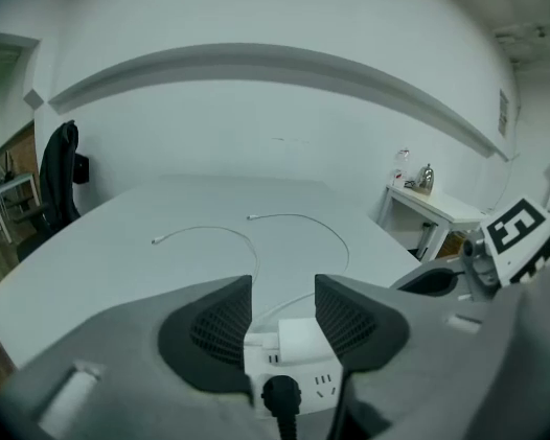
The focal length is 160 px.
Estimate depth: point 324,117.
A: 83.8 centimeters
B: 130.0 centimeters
A
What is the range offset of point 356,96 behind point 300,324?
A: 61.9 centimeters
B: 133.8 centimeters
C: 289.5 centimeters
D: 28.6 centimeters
A
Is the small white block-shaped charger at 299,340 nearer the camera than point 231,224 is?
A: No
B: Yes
B
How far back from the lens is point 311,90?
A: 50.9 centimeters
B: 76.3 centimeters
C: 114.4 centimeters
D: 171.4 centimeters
B
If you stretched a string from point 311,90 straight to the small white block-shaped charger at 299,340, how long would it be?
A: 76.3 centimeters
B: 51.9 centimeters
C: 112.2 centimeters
C
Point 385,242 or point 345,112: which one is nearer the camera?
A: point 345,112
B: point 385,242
B
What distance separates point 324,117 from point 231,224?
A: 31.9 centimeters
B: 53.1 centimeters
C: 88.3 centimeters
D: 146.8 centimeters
C
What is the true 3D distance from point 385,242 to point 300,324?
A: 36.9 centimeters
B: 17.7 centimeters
A
